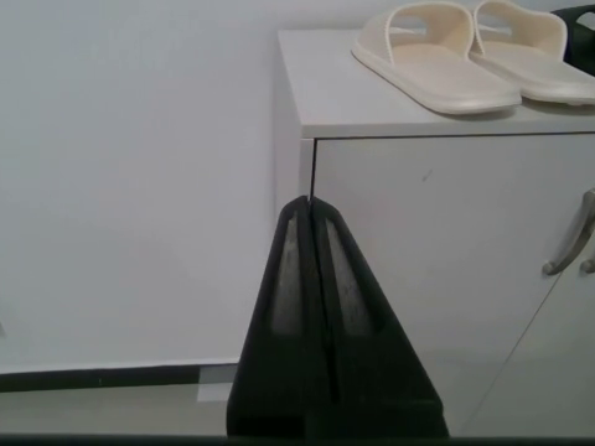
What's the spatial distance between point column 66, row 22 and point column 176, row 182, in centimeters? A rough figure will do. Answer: 20 cm
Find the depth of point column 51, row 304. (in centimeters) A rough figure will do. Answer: 58 cm
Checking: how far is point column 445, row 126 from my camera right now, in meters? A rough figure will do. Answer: 0.24 m
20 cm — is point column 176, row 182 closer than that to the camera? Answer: no
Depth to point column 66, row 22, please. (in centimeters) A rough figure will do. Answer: 38 cm
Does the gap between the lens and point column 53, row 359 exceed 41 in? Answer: no
